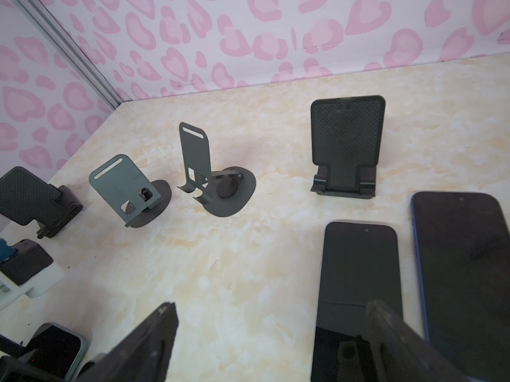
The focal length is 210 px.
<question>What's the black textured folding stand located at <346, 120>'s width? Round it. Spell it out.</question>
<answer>Seven centimetres</answer>
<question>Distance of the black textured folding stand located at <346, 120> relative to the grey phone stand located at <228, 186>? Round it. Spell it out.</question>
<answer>Eighteen centimetres</answer>
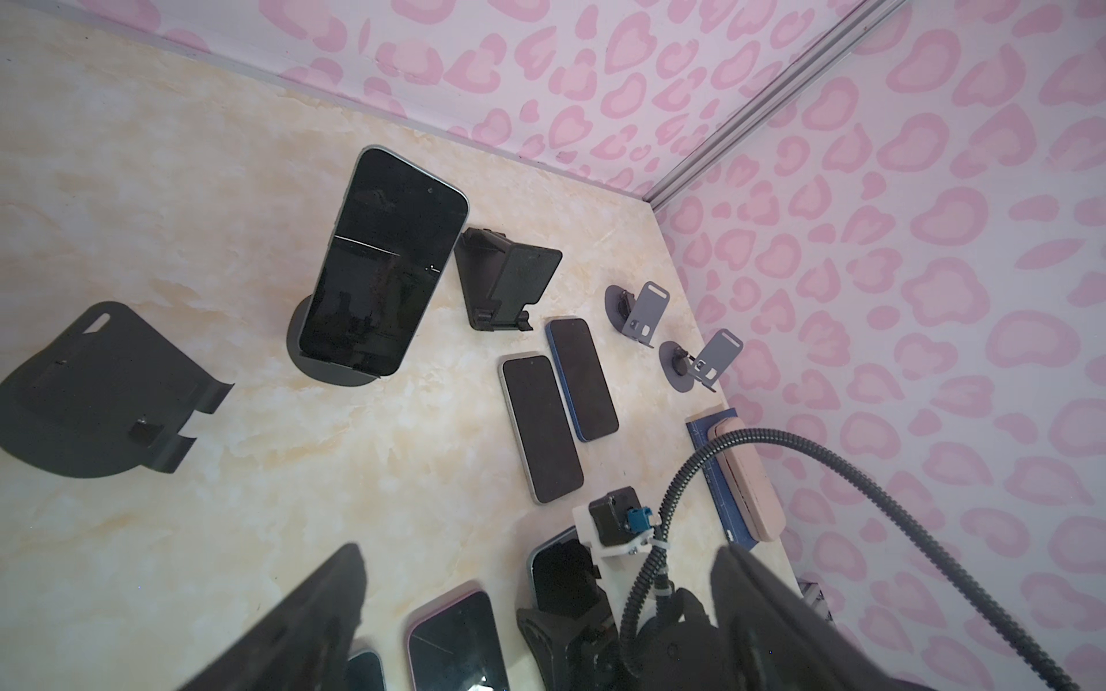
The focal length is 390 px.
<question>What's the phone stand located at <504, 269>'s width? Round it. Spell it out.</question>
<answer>Ten centimetres</answer>
